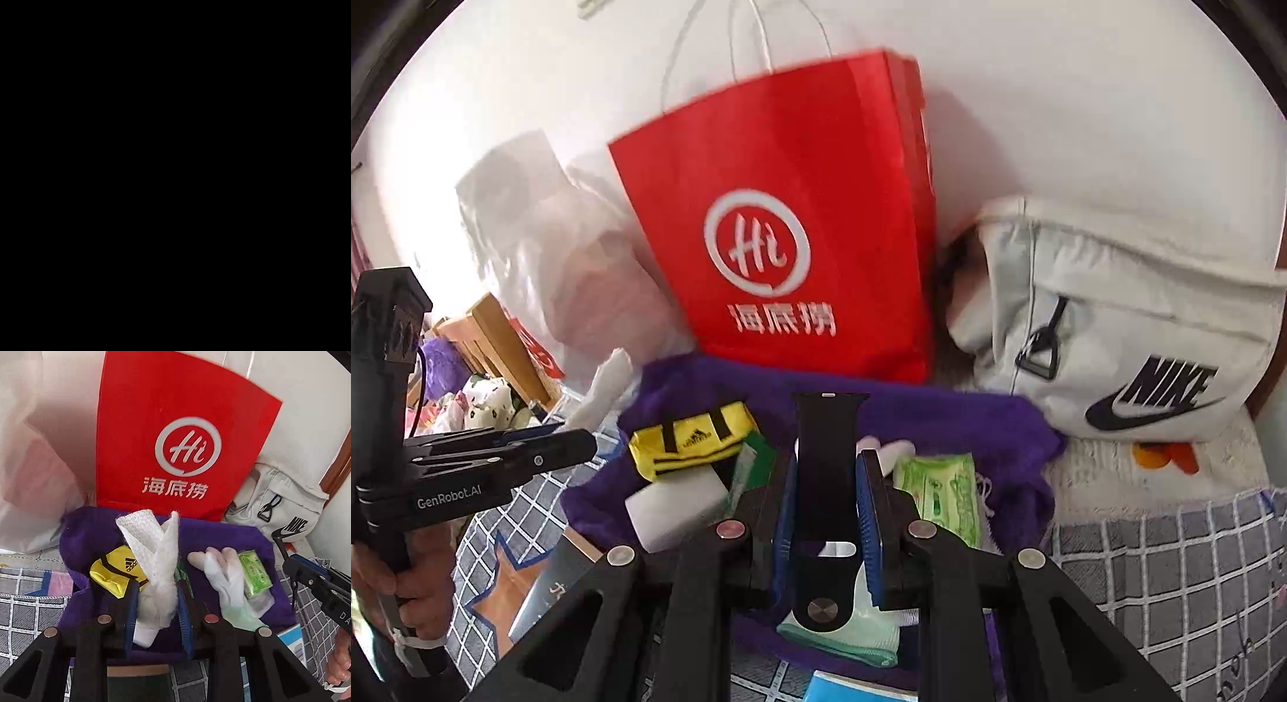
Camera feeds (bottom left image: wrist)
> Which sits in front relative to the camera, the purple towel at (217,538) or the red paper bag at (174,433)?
red paper bag
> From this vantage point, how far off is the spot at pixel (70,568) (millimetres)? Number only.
170
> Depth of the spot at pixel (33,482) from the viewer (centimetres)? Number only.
13.7
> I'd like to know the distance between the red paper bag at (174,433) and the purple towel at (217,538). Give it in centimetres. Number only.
19.9
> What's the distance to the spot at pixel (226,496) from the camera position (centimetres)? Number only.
28.6
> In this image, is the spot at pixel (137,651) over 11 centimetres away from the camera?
Yes.
